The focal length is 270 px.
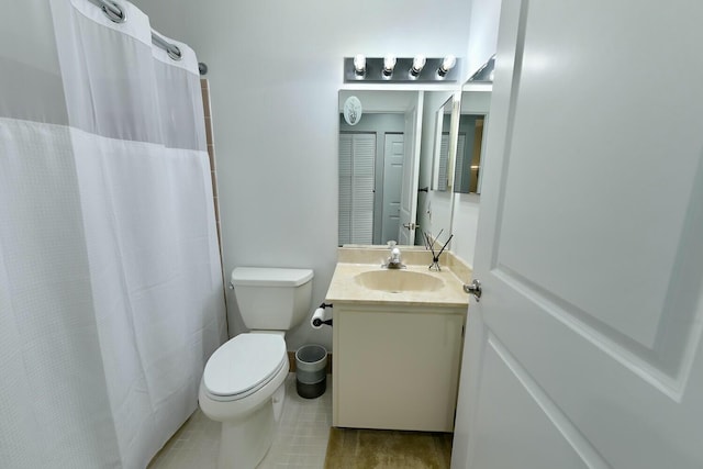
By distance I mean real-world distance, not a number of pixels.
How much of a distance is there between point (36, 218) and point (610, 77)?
1.40 metres

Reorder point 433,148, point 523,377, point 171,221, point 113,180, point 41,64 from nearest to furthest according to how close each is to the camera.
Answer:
1. point 523,377
2. point 41,64
3. point 113,180
4. point 171,221
5. point 433,148

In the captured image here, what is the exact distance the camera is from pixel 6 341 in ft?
2.39

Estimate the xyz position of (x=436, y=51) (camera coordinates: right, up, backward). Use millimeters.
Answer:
(457, 985, -1471)

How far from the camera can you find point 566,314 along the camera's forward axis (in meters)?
0.53

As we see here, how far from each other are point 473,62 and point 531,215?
1.11 metres

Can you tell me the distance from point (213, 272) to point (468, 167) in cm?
151

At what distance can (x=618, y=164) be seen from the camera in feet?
1.40

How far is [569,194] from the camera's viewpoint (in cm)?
52

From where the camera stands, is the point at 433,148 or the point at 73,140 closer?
the point at 73,140

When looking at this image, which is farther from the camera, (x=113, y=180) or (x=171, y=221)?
(x=171, y=221)

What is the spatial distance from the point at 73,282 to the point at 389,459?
1451 millimetres

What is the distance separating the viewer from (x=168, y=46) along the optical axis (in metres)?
1.26

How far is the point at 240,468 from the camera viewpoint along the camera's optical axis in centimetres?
120

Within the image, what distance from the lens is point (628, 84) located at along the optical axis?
0.41 m

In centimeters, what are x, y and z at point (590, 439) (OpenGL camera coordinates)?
(41, -35, -47)

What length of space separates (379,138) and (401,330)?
1.04m

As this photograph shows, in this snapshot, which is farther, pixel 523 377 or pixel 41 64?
pixel 41 64

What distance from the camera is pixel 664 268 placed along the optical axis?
37 cm

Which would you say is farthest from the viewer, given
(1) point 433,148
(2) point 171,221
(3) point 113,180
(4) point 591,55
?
(1) point 433,148

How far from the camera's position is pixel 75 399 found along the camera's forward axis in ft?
2.94

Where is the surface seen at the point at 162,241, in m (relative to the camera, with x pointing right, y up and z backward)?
(-0.84, -0.03, -1.21)

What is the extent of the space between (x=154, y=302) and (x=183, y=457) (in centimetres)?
76
